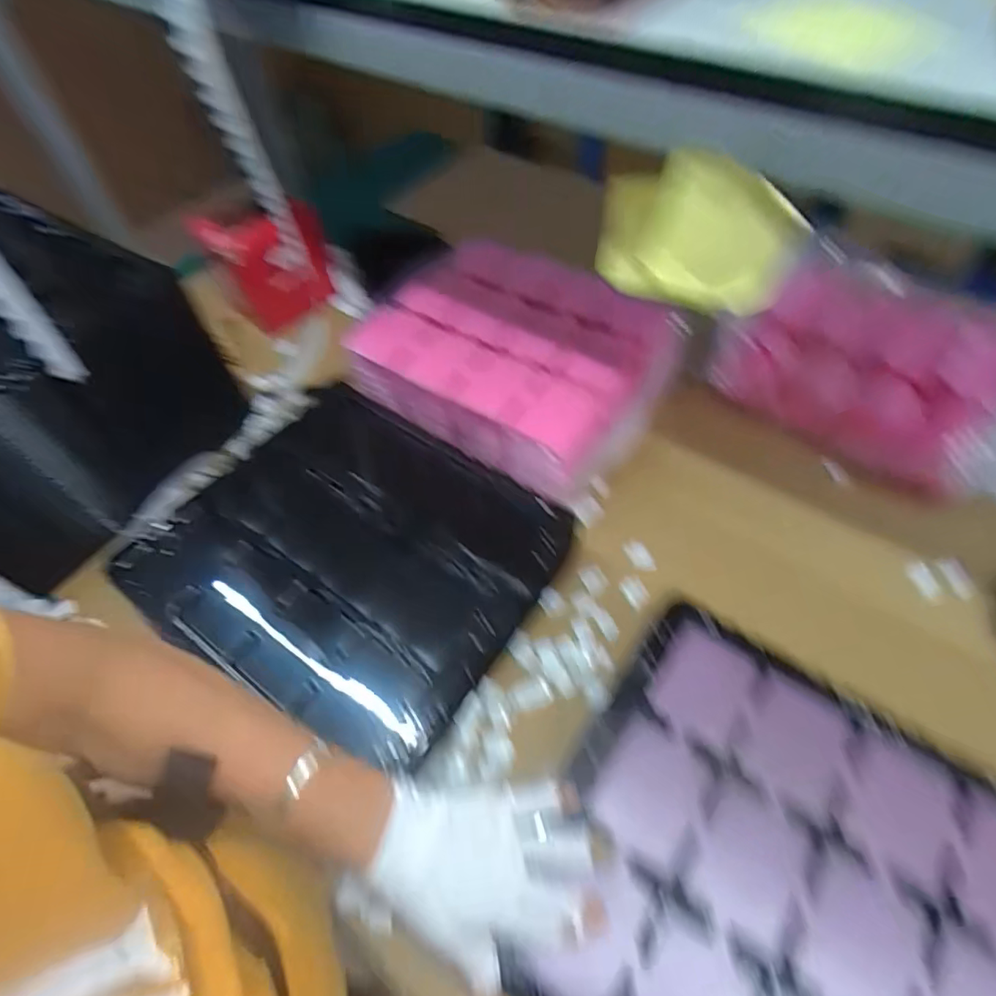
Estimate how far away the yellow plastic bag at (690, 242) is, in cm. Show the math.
Endpoints: (599, 232), (811, 232)
Physical size: about 12.6 cm
Apparent size = 811 - 599 = 212 px
Focal length: about 540 px
Distance from the camera = focal length * physical size / apparent size = 540 * 12.6 / 212 = 32.1 cm
